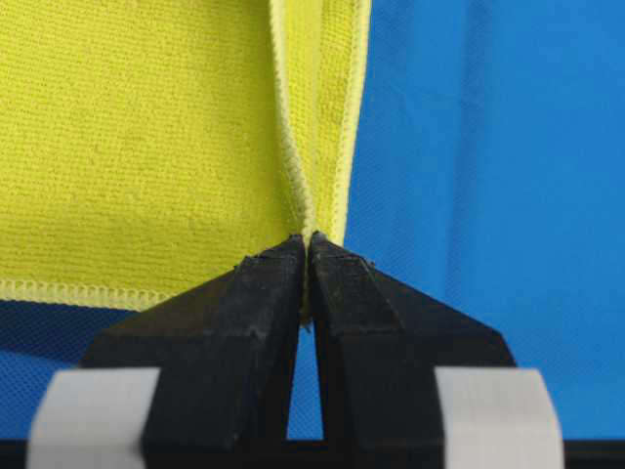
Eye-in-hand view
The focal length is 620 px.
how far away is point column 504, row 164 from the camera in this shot 0.224m
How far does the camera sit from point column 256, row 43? 0.205m
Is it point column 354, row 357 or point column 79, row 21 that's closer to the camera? point column 354, row 357
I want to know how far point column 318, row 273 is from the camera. 0.128m
